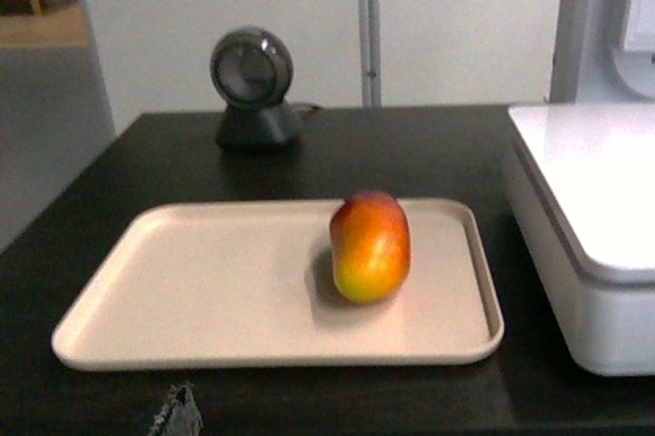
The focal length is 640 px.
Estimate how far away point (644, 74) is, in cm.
62.9
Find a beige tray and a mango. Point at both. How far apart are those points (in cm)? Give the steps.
Beige tray: at (186, 310), depth ~ 46.6 cm
Mango: at (369, 247), depth ~ 44.3 cm
Offset in the image plane ~ 14.3 cm
Depth offset = 46.6 - 44.3 = 2.3 cm
Total distance = sqrt(offset in the image plane**2 + depth offset**2) = sqrt(14.3**2 + 2.3**2) = 14.5 cm
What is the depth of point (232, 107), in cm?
73.1
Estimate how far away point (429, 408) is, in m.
0.379
